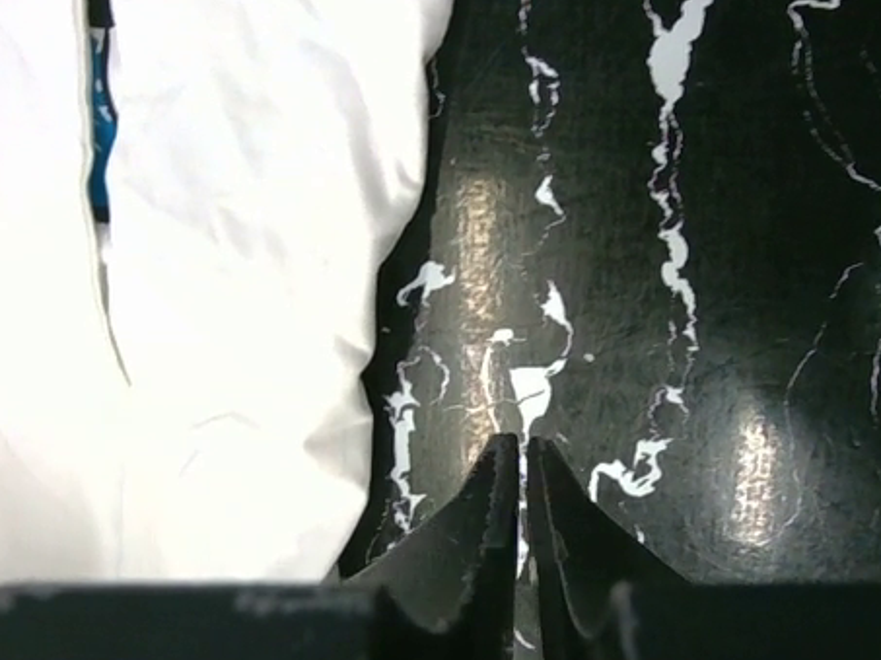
the white cloth at (177, 435) left or right of hand ... Left
gripper advance to level with the white cloth at (177, 435) ... 8.0cm
